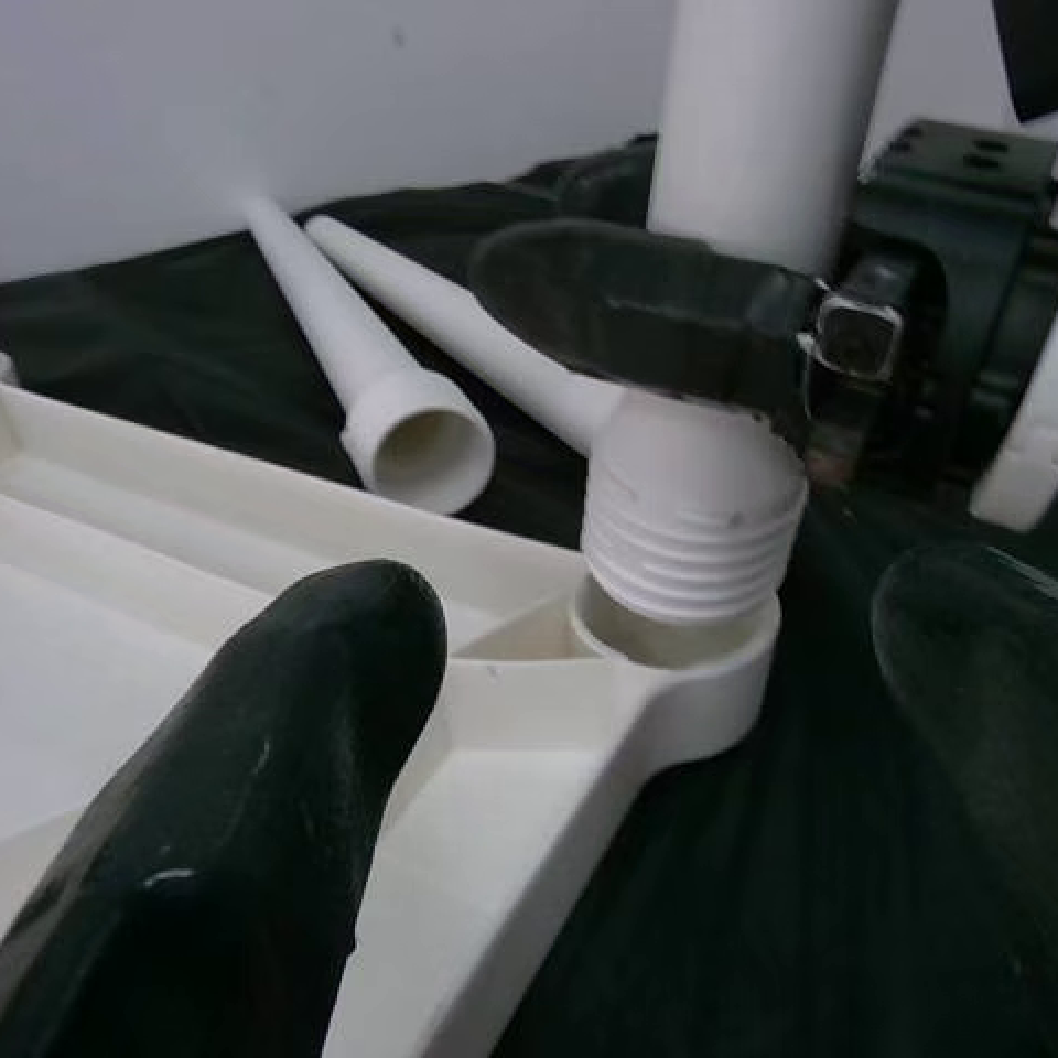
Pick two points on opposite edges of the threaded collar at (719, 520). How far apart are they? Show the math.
True size ≈ 5.3 cm
Edge pixels: (586, 492), (795, 537)
Apparent size = √((795 - 586)² + (537 - 492)²) = 214 px
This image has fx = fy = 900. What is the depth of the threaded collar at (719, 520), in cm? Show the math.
Depth = focal length · true size / apparent size = 900 · 5.3 / 214 = 22.3 cm
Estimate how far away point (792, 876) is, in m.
0.234
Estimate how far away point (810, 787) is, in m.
0.254
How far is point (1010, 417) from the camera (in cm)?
13.1
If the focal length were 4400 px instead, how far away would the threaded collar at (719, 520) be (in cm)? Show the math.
Depth = focal length · true size / apparent size = 4400 · 5.3 / 214 = 109.0 cm
